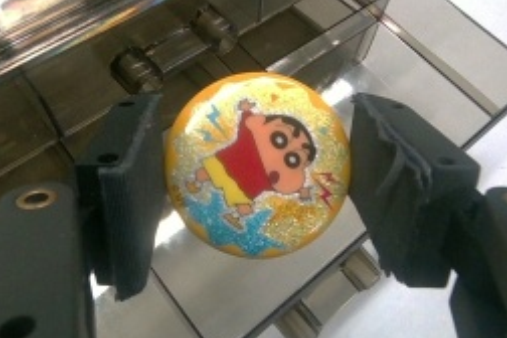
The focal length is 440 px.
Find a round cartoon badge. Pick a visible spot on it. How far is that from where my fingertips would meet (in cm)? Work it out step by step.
Where the fingertips would meet: pixel (246, 150), depth: about 10.8 cm
Round cartoon badge: pixel (258, 163), depth: about 9.2 cm
Ahead = object depth - fingertip depth = 9.2 - 10.8 = -1.6 cm
Right of the fingertips: about 0.2 cm
Down from the fingertips: about 0.4 cm
Distance = sqrt(ahead^2 + right^2 + down^2) = sqrt((-1.6)^2 + 0.2^2 + 0.4^2) = 1.7 cm
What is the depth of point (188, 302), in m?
0.17
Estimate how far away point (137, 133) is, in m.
0.09
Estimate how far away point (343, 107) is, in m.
0.21
